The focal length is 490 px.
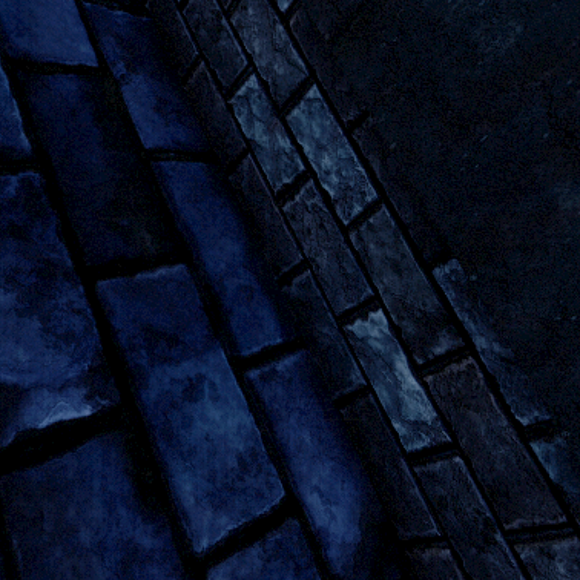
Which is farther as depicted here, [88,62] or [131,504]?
[88,62]

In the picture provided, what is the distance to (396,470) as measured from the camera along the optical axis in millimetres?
1279

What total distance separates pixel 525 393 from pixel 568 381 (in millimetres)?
90

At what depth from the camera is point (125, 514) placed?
0.95 meters

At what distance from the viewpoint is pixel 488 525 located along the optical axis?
1.14 metres

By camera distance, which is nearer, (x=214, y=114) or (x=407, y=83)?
(x=407, y=83)

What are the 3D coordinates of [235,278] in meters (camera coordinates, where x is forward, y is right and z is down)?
(1.34, -0.15, -0.04)

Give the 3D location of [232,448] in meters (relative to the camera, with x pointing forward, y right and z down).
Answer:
(1.12, -0.13, 0.35)

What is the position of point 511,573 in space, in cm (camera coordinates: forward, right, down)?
(112, 47, 60)

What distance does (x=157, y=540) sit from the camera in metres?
0.96

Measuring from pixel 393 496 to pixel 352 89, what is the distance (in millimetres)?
1018

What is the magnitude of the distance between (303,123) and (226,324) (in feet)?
1.85

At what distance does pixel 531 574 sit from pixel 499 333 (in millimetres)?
509

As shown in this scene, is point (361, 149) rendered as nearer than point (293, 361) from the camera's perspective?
Yes

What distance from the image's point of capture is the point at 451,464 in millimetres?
1168

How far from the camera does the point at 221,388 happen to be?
117 cm

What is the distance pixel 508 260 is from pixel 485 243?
0.18 ft

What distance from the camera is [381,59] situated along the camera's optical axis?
1.08 m

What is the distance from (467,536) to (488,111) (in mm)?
931

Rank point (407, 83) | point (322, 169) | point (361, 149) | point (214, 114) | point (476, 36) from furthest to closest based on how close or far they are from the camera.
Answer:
point (214, 114) → point (322, 169) → point (361, 149) → point (407, 83) → point (476, 36)

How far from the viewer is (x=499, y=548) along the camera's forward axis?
3.70 ft

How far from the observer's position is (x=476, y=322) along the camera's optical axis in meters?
1.06

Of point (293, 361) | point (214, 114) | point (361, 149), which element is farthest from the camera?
point (214, 114)
